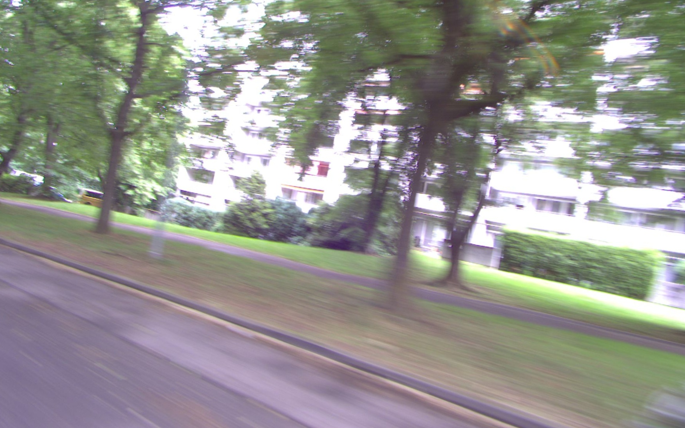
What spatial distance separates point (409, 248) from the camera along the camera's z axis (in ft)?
20.8

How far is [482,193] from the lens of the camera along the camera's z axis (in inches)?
567

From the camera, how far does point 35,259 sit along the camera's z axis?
694cm

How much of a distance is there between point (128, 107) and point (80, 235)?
3880 millimetres

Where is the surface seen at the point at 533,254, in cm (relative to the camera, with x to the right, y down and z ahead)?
(1116, 230, 2276)

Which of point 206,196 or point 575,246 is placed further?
point 206,196

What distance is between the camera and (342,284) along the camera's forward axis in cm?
976

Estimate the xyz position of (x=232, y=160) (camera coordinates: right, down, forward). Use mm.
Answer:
(-4576, -2161, 15918)

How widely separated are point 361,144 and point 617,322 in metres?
13.8

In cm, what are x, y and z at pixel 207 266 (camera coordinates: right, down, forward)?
(-319, 118, 901)

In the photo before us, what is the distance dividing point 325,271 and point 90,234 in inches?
282

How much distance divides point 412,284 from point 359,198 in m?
17.1

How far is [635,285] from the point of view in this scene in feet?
64.1

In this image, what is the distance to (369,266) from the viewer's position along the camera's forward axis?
53.4 feet

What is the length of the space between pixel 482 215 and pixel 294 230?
16619 millimetres

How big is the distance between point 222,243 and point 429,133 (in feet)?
40.7

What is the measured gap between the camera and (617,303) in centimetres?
1545

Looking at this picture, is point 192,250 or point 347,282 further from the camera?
point 192,250

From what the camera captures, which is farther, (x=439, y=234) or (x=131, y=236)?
(x=439, y=234)

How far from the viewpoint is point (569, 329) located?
8.42 m

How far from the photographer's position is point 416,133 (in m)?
6.44

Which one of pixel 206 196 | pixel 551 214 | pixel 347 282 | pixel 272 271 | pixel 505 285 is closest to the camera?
pixel 272 271

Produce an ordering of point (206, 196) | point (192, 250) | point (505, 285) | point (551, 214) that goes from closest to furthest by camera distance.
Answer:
1. point (192, 250)
2. point (505, 285)
3. point (551, 214)
4. point (206, 196)
